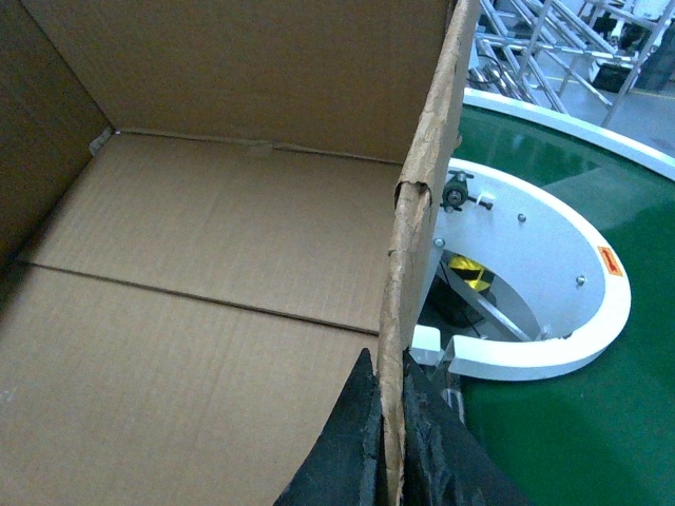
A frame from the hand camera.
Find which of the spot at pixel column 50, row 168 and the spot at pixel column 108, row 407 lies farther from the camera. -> The spot at pixel column 50, row 168
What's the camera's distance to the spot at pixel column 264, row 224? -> ~32.0 cm
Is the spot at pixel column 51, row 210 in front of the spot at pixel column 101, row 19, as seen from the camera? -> No
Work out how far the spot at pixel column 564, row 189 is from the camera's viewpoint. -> ~98.2 cm
